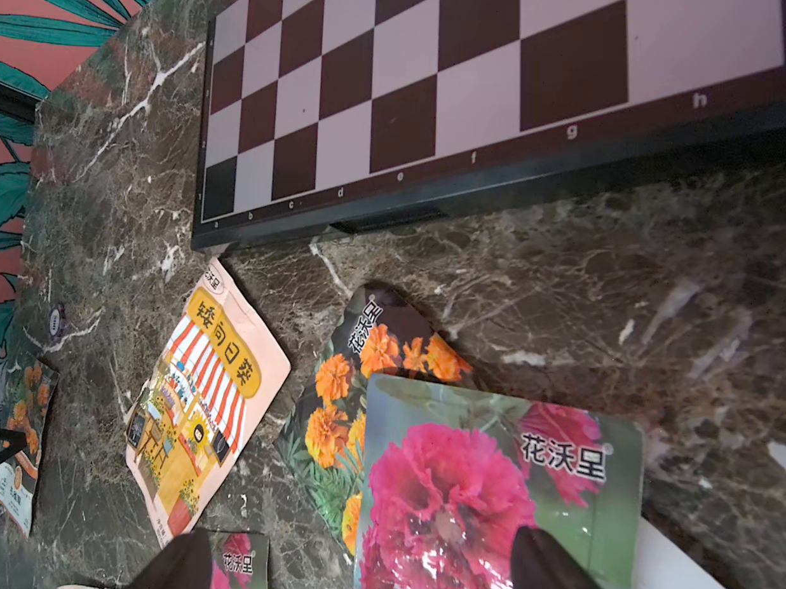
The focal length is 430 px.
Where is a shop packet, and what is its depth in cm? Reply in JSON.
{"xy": [483, 465], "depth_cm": 16.2}
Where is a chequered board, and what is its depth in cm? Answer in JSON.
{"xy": [429, 39], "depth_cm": 17.3}
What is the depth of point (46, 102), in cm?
57.2
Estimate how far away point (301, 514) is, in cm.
22.9
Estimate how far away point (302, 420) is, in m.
0.23
